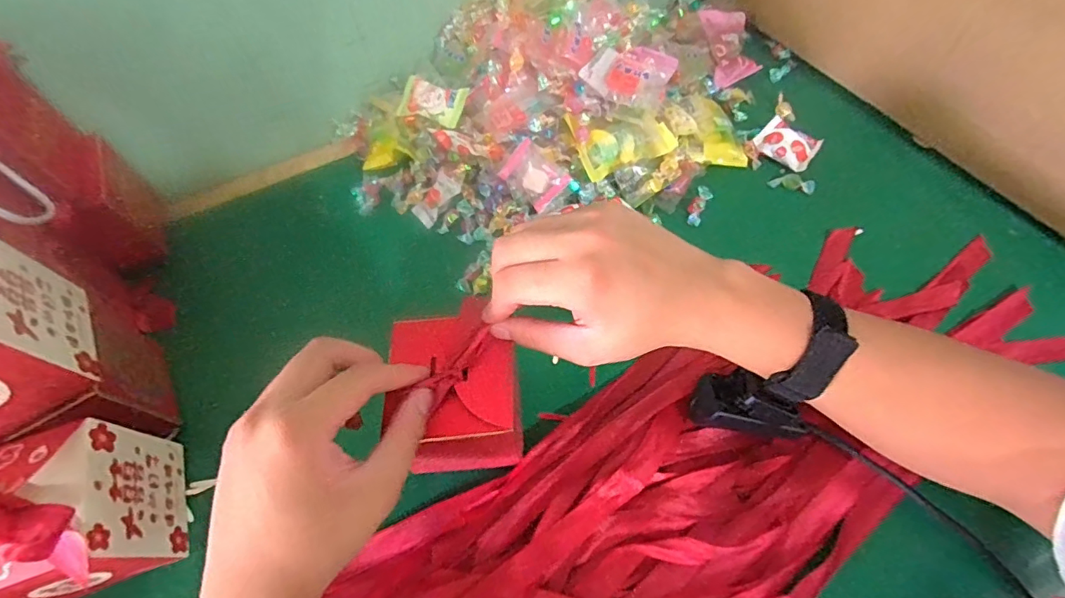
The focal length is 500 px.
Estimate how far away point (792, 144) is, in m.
0.479
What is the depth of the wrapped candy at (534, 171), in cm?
44.5
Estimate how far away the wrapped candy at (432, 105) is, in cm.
48.0
